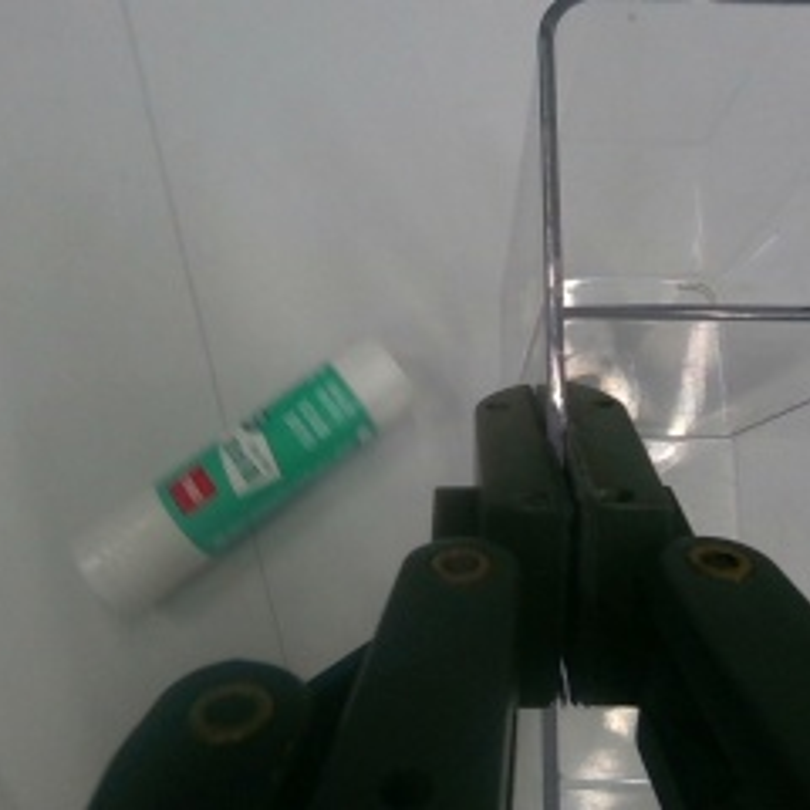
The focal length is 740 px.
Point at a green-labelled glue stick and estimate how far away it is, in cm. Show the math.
Pixel: (153, 545)
Edge pixels: (92, 588), (396, 369)
Span in the image = sqrt((396 - 92)^2 + (588 - 369)^2) = 375 px
Real span: about 9.5 cm
Depth = focal length * real span / span in the image = 740 * 9.5 / 375 = 18.7 cm
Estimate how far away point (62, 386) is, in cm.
21.8
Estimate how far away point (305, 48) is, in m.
0.251
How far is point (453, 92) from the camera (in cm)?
25.1
